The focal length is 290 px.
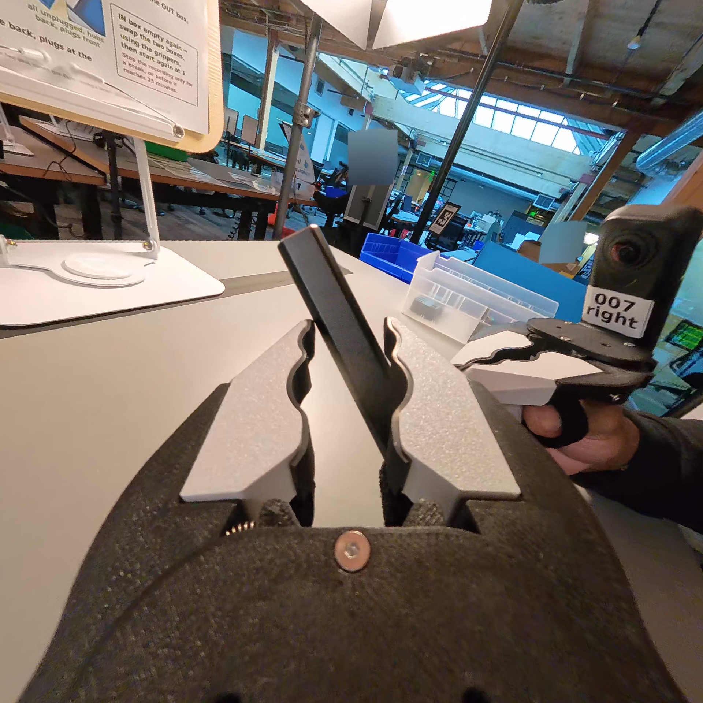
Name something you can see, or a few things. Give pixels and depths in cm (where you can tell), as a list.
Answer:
- hub (334, 305): 13.7 cm
- instruction board (113, 57): 29.2 cm
- clear plastic bin (475, 305)

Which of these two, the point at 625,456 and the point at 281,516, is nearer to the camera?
the point at 281,516

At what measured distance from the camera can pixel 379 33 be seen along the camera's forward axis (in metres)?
0.56

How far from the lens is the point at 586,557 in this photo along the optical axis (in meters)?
0.05

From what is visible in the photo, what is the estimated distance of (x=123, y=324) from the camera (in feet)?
0.93

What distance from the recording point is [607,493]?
0.28 m

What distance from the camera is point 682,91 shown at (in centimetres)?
383.0

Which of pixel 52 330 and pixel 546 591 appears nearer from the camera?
pixel 546 591

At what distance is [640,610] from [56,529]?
374 millimetres

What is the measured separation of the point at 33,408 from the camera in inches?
7.47

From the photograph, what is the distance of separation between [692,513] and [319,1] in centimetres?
84.2

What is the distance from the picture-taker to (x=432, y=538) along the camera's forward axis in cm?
5.2

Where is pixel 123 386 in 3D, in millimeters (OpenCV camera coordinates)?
(-175, 27, 226)

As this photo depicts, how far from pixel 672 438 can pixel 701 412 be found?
0.51 meters

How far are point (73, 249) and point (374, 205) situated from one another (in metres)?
1.80

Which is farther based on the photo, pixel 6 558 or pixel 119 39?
pixel 119 39

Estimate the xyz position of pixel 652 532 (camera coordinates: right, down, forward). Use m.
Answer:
(0.289, 0.174, 0.283)

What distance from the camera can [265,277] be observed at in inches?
19.42
